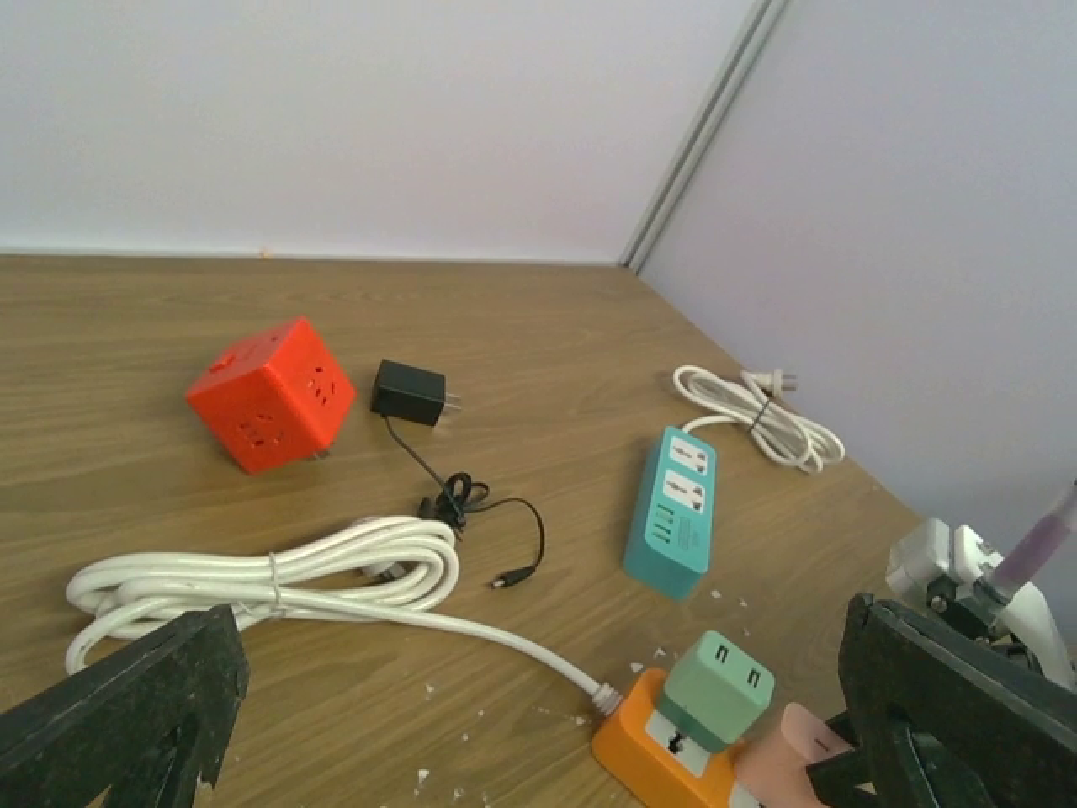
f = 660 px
In 'from the camera, the teal power strip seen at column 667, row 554 is on the ___ of the plug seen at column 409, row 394', which option is incorrect, right or left? Answer: left
Would moving the gripper rightward in the image take it from the teal power strip toward the plug? Answer: no
If you slide a sheet of paper up over the printed photo from its bottom edge, which of the teal power strip or the plug gets hidden first? Answer: the teal power strip
